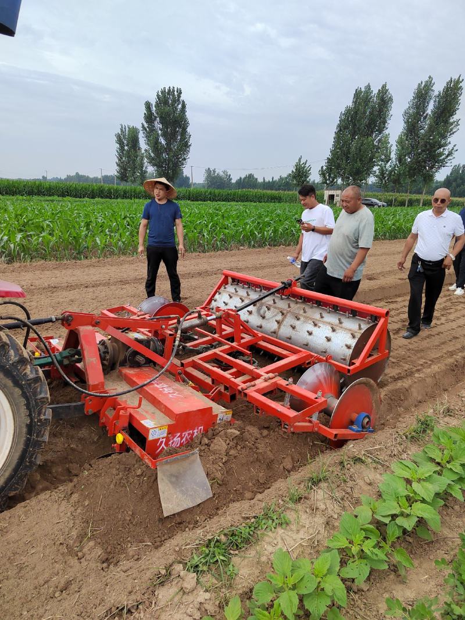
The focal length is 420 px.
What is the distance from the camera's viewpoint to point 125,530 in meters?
2.37

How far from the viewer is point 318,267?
549 cm

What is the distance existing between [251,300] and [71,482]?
2.76 metres

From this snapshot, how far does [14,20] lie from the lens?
177 cm

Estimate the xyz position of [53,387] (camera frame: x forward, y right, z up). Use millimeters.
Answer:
(3557, -1524, -664)

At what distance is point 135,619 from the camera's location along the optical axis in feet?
6.11

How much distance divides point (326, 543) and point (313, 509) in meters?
0.25

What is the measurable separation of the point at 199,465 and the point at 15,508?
1.09m

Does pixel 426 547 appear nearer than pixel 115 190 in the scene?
Yes

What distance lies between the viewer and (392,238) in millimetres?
17750

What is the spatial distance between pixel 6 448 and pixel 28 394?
1.10 ft

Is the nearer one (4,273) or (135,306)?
(135,306)

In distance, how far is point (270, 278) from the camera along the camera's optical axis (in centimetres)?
926

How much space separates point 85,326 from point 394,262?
1086cm

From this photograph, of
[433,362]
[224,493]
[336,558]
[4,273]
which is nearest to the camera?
[336,558]

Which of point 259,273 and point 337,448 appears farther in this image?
point 259,273

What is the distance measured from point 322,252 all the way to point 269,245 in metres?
8.35

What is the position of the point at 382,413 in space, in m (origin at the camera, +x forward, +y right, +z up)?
(4.08, 1.47, -1.01)

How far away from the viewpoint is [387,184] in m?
43.8

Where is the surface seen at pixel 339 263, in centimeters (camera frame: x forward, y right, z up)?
(477, 122, 53)

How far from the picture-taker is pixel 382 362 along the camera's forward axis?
4062 millimetres

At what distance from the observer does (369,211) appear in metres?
4.48

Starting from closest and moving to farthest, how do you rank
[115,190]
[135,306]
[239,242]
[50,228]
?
[135,306] → [50,228] → [239,242] → [115,190]
